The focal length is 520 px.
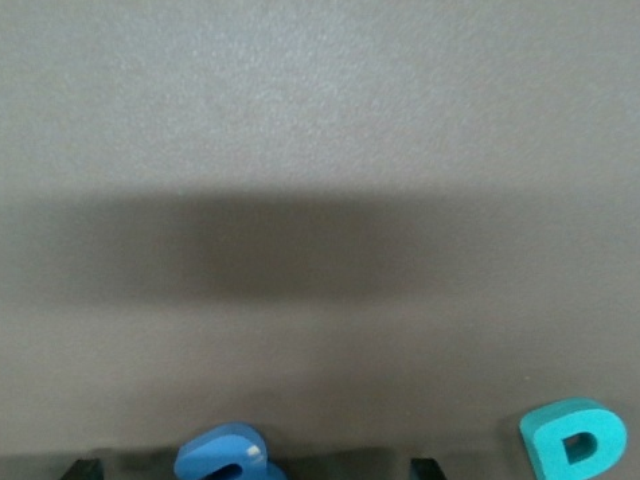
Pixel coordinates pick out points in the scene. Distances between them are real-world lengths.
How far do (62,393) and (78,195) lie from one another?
56mm

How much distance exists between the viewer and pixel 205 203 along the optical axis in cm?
13.6

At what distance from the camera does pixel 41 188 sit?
0.433 ft

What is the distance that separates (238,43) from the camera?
131 millimetres

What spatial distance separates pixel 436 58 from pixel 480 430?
10.4 centimetres

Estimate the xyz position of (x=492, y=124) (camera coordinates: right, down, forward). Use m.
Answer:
(0.044, -0.030, 0.139)

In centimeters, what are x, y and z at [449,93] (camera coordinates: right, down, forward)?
(3.3, -3.7, 13.7)

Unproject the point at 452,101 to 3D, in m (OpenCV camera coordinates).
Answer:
(0.034, -0.035, 0.137)

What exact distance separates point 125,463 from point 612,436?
0.139 m

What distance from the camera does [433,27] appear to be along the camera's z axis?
0.134m

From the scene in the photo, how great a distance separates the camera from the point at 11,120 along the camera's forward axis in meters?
0.129

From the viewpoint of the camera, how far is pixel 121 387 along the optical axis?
14.1 centimetres

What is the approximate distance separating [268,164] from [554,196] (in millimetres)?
76

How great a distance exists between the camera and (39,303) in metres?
0.136

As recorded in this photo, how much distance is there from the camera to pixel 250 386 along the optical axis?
0.144 metres

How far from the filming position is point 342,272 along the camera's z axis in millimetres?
141

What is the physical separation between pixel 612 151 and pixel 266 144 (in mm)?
91

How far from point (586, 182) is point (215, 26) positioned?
0.104 metres
